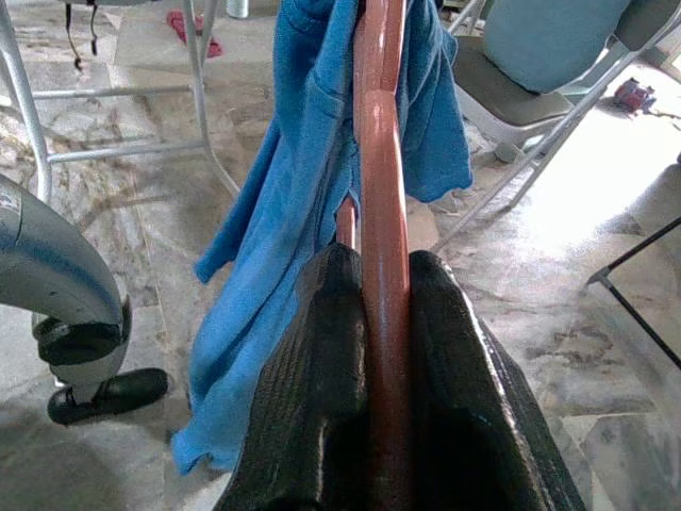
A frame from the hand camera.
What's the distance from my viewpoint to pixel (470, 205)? That's 1.300 meters.
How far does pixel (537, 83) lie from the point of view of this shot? The depth is 1.007 meters.
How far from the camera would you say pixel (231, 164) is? It's roughly 1.169 meters from the lens.
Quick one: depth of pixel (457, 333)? Looks like 0.063 meters.
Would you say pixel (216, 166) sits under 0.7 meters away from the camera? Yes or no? No
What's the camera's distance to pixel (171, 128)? 1.204 meters or so.
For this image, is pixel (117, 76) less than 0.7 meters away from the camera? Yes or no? No
